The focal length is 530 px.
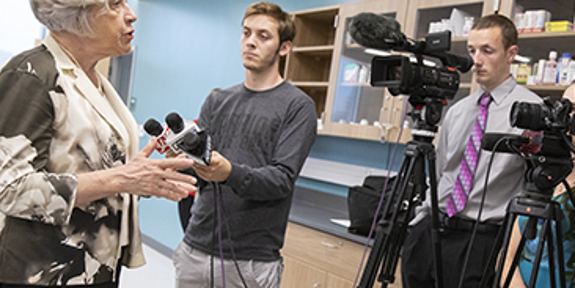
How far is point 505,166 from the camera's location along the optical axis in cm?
192

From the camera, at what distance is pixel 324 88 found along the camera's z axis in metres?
3.83

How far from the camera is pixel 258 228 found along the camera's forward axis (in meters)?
1.90

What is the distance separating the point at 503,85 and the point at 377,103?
1237 mm

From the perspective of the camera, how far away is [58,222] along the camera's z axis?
1239 millimetres

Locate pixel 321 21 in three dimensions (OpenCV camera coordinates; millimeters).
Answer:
(265, -938, 4025)

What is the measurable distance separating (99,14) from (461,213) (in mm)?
1454

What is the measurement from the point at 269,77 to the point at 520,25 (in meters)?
1.35

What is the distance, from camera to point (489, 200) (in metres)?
1.94

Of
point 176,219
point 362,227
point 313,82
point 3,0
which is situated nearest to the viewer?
point 362,227

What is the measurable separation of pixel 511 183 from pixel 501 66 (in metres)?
0.51

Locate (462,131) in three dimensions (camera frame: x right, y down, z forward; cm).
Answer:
(74, -5, 215)

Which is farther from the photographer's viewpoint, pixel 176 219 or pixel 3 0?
pixel 3 0

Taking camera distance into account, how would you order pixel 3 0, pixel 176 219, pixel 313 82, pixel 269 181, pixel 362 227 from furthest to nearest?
pixel 3 0 > pixel 176 219 > pixel 313 82 > pixel 362 227 > pixel 269 181

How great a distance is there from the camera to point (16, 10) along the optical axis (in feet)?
24.9

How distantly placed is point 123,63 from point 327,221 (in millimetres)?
5012

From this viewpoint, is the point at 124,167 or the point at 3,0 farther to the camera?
the point at 3,0

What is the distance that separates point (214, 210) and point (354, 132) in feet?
5.61

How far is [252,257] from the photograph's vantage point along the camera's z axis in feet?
6.23

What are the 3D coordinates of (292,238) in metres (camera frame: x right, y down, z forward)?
(0.04, 0.57, 3.20)

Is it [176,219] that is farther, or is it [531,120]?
[176,219]

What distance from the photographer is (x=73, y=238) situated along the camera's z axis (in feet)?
4.24

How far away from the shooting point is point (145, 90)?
22.7 feet
